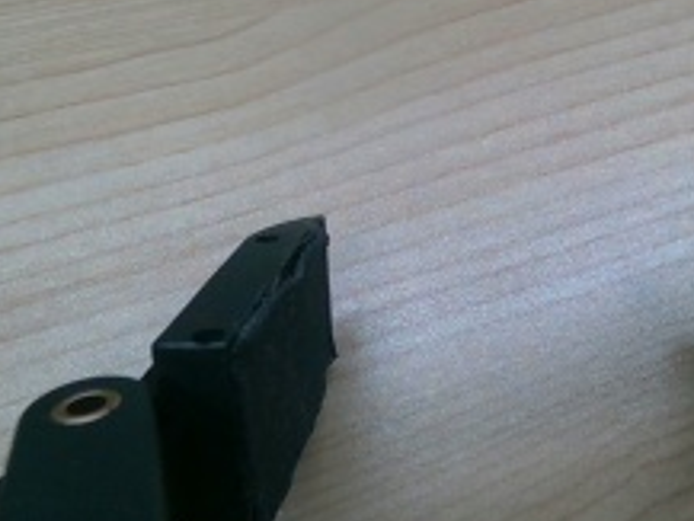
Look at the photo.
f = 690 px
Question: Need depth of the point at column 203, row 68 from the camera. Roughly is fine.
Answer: About 14 cm.

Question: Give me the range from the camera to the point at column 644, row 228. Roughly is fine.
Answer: About 11 cm.

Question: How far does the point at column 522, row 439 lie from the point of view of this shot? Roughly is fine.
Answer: About 10 cm.

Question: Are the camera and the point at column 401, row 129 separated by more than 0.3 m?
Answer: No.

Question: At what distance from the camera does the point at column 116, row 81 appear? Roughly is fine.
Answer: About 14 cm.

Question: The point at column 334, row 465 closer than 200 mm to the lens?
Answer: Yes.

